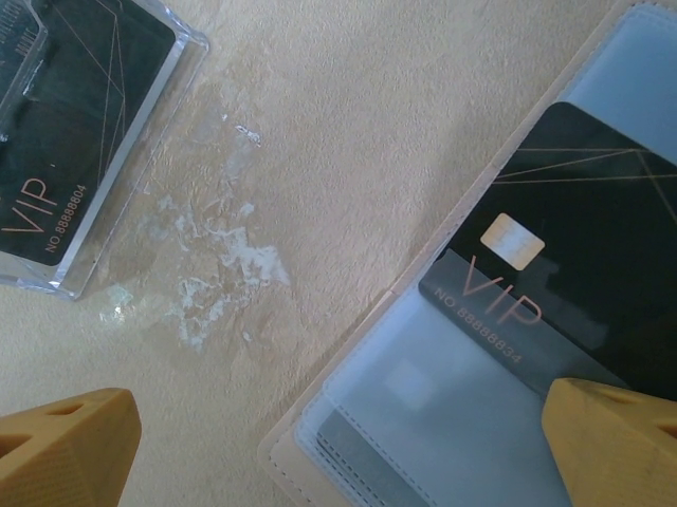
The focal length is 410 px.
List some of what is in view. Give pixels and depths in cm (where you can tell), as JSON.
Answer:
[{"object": "black VIP credit card", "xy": [571, 243], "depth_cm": 9.7}, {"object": "clear case", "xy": [74, 158]}, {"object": "holder", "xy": [423, 412], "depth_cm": 10.5}]

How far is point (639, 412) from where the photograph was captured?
73mm

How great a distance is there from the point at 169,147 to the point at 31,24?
49 mm

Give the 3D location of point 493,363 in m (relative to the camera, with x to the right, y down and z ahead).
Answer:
(0.039, 0.028, 0.101)

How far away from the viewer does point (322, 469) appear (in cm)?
11.2

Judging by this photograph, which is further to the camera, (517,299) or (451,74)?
(451,74)

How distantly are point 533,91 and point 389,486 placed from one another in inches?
4.41

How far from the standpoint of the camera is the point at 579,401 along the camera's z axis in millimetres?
82

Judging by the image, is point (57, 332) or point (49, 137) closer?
point (49, 137)

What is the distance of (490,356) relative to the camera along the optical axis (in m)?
0.101

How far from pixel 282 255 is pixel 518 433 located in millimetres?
79

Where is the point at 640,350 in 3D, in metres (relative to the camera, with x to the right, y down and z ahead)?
(0.067, 0.022, 0.090)

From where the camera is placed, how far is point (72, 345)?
14.5cm

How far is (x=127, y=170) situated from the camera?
0.484 feet

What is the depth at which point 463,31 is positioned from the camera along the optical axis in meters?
0.121

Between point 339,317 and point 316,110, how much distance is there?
0.066 m

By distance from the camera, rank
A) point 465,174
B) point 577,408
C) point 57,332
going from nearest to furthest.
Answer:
1. point 577,408
2. point 465,174
3. point 57,332

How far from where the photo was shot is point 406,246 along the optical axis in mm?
116
